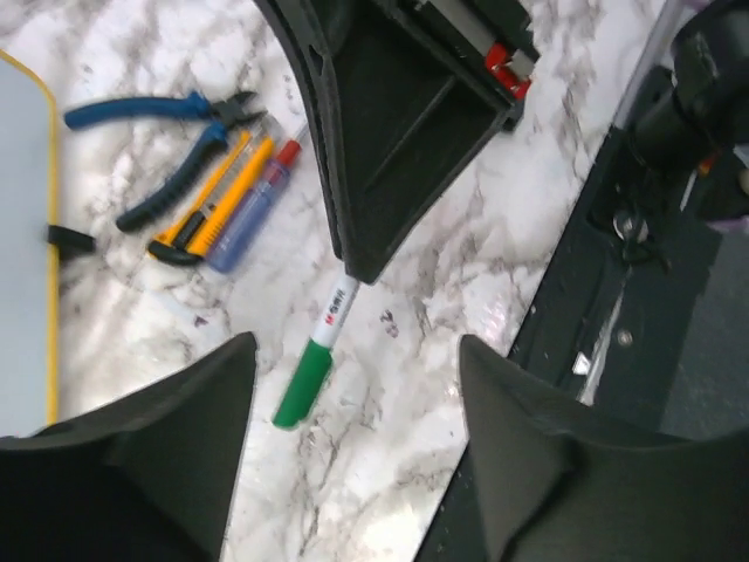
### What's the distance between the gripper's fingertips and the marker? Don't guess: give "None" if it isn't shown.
46 mm

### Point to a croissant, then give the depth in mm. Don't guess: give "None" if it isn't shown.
None

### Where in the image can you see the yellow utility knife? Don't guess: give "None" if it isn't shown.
<217, 193>

